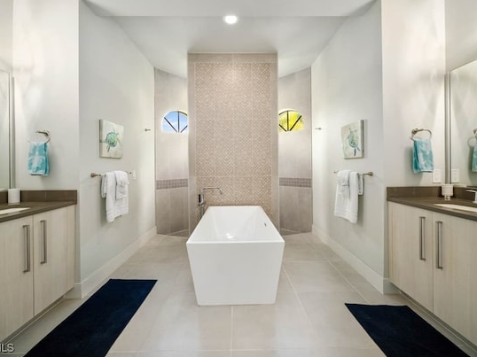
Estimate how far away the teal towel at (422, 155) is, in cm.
218.0
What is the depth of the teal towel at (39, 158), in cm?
211.7
